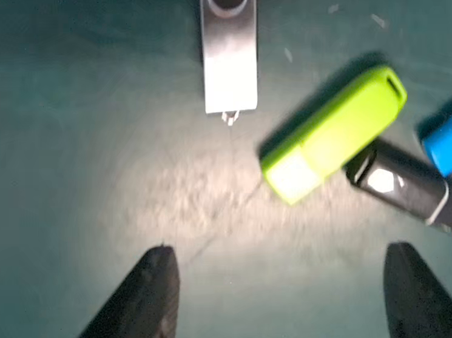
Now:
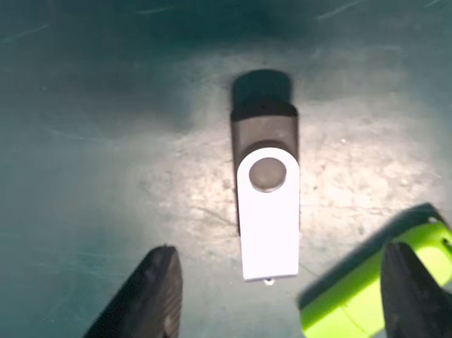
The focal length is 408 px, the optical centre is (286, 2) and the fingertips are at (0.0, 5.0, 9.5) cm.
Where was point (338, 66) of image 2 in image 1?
out of view
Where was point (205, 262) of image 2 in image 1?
[171, 101]
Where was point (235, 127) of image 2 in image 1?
out of view
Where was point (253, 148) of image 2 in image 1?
out of view
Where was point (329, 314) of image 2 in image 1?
[287, 155]
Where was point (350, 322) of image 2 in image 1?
[305, 162]
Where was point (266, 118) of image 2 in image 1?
out of view
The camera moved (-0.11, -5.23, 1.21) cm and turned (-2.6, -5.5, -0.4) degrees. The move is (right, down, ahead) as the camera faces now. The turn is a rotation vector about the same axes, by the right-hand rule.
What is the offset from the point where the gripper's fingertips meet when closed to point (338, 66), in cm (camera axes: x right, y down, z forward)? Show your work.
In image 1: out of view, so can't triangulate
Depth ≈ 11.8 cm
Right of the camera ≈ 1.5 cm
Down from the camera ≈ 1.7 cm
From the fingertips = (right, down, depth) - fingertips = (1.5, 1.7, 11.8) - (0.0, 5.0, 9.5) = (1.5, -3.3, 2.3) cm
If I closed now, would that point be between the fingertips? no
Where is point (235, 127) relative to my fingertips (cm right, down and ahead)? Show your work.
In image 1: out of view, so can't triangulate
Depth ≈ 11.3 cm
Right of the camera ≈ -1.4 cm
Down from the camera ≈ 3.2 cm
From the fingertips = (right, down, depth) - fingertips = (-1.4, 3.2, 11.3) - (0.0, 5.0, 9.5) = (-1.4, -1.8, 1.8) cm
If I closed now, would that point be between the fingertips? no
